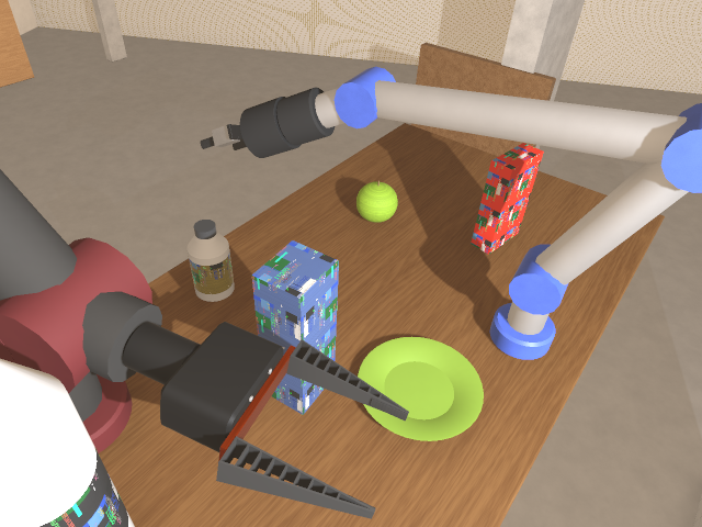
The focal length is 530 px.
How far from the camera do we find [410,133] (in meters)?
1.239

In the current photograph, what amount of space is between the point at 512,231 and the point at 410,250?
7.33 inches

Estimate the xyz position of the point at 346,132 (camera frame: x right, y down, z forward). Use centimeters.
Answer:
(-2.3, -62.9, 255.2)

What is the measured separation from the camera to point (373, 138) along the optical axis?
251.4 cm

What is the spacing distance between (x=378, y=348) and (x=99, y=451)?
1.183 feet

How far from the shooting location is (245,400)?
1.378 feet

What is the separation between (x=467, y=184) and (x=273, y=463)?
2.627 feet

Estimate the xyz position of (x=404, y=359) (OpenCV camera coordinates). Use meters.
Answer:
(0.072, 0.130, 0.721)

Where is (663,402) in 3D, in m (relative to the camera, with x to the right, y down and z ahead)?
(0.841, 0.374, 1.445)

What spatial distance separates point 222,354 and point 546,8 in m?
1.806

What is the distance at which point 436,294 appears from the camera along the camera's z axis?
32.66 inches

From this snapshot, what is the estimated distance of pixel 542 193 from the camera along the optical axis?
1.066 metres

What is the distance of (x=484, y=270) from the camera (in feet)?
2.883

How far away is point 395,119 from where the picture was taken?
2.327ft

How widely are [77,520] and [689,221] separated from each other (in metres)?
2.320

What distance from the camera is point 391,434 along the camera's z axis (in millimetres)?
641

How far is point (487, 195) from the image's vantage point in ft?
2.815
